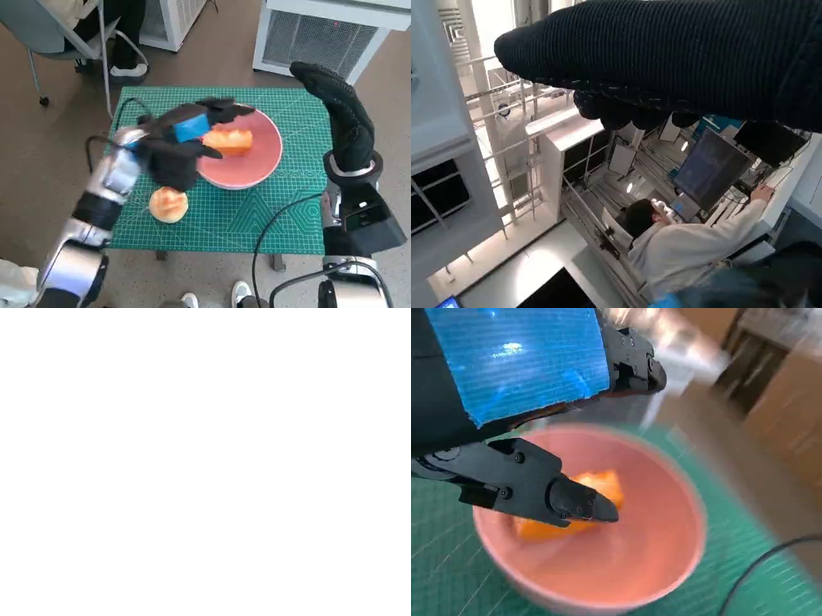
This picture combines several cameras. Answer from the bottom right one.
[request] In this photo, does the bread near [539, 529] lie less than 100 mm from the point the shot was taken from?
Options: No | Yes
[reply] No
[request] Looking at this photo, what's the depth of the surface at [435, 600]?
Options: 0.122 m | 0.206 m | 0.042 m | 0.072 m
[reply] 0.206 m
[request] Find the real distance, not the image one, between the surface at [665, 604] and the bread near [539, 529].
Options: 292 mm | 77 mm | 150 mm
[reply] 150 mm
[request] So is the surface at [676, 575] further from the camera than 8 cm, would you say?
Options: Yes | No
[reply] Yes
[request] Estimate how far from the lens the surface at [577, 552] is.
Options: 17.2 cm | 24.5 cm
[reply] 24.5 cm
